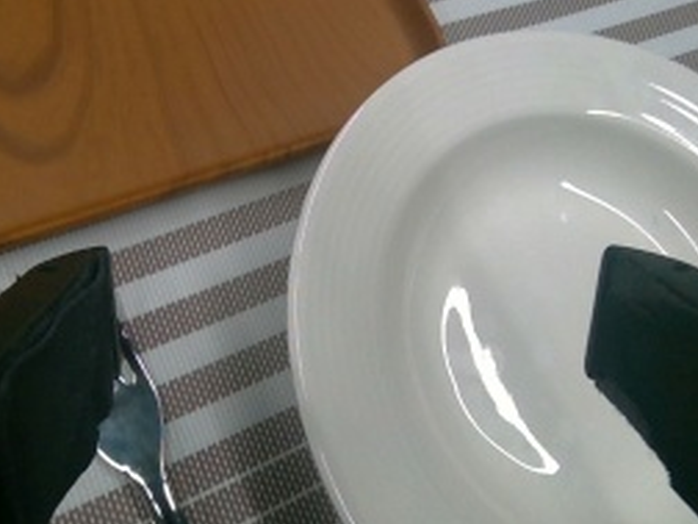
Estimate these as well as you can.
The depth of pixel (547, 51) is 0.215 m.
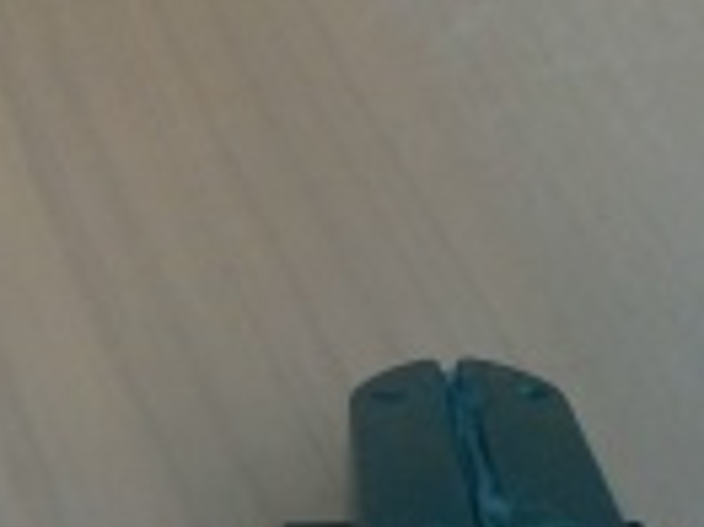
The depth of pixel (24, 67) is 0.133 m.
